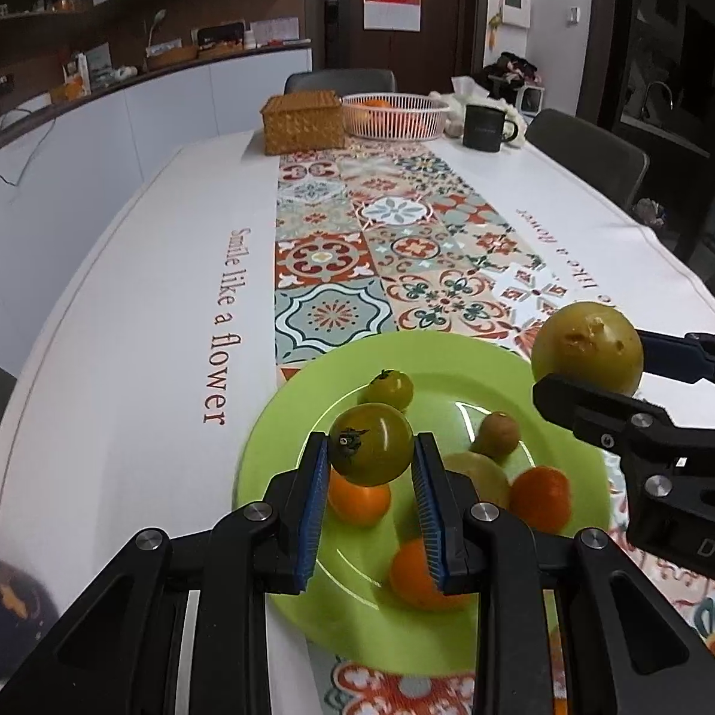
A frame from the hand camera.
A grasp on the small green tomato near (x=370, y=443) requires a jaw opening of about 26mm.
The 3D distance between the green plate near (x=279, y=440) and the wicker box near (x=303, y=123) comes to 613mm.
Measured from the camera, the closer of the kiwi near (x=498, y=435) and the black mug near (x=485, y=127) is the kiwi.
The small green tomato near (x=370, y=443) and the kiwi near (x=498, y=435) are 118mm apart.
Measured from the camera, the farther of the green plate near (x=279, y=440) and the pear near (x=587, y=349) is the green plate.
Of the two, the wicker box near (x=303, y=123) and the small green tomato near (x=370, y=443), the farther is the wicker box.
